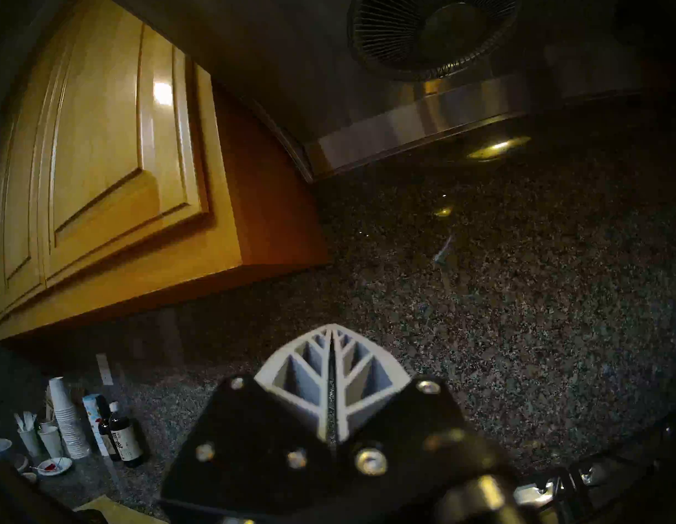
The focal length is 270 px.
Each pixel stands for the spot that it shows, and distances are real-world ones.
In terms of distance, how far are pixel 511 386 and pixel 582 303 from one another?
0.18 metres

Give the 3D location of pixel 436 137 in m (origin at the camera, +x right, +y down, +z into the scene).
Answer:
(0.159, -0.200, 0.415)

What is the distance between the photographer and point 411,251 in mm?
477

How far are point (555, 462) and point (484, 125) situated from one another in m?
0.62

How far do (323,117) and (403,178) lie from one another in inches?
7.02

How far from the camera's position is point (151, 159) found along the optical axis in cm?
26.6

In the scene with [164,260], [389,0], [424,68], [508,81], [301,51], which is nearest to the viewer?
[389,0]

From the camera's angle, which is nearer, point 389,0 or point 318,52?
point 389,0

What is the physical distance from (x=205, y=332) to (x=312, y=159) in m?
0.47

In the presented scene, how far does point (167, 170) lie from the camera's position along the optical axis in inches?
10.15

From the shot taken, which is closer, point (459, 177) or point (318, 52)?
point (318, 52)

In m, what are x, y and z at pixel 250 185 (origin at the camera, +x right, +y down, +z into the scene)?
(-0.101, -0.089, 0.301)

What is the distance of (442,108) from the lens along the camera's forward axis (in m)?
0.39

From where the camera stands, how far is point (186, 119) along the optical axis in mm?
254

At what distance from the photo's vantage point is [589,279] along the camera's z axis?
38.9cm

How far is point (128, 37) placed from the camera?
0.29m

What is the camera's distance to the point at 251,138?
32.8 cm

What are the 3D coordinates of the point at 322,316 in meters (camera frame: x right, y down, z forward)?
(-0.030, 0.107, 0.528)

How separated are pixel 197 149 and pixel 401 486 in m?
0.31

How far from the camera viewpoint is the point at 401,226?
0.48m

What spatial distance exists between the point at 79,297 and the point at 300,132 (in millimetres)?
442

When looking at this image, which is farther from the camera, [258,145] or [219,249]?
[258,145]

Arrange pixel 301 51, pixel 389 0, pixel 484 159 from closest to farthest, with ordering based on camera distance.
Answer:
1. pixel 389 0
2. pixel 301 51
3. pixel 484 159
